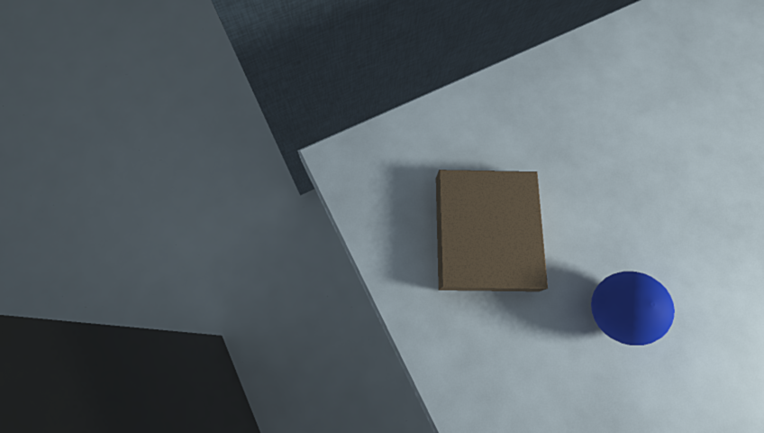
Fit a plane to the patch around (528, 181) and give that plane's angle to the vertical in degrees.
90°.
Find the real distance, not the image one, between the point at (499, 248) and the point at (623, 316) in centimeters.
10.1 centimeters.
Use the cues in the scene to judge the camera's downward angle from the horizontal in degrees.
74°.
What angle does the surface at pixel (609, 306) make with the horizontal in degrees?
60°.
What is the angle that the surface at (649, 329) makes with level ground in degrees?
39°.
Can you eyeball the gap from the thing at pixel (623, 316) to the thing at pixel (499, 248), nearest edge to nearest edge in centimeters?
3.5 centimeters.
